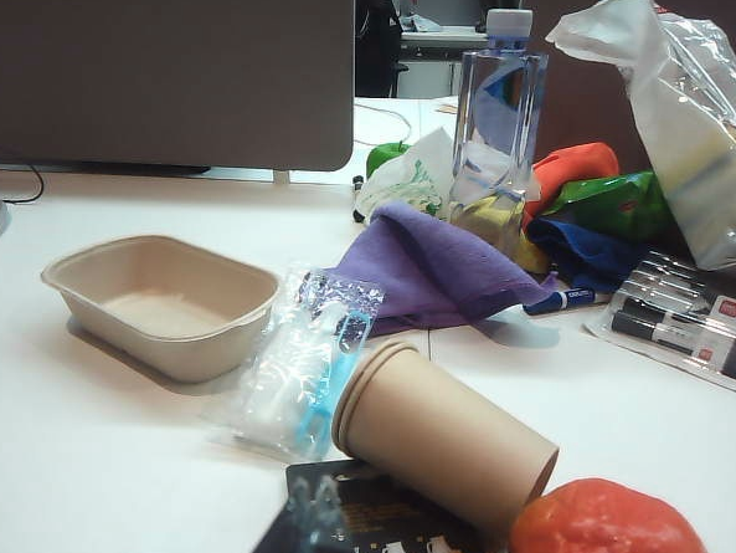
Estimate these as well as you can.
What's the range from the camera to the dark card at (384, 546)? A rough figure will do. The camera is 11 inches from the dark card at (384, 546).
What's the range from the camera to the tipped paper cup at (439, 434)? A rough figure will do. The camera is 11 inches from the tipped paper cup at (439, 434).
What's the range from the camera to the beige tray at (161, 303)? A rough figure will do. The camera is 19 inches from the beige tray at (161, 303).
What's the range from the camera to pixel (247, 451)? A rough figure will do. The camera is 13 inches from pixel (247, 451).
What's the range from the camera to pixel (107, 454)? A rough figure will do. The camera is 13 inches from pixel (107, 454).
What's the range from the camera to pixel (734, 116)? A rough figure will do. The camera is 20 inches from pixel (734, 116).
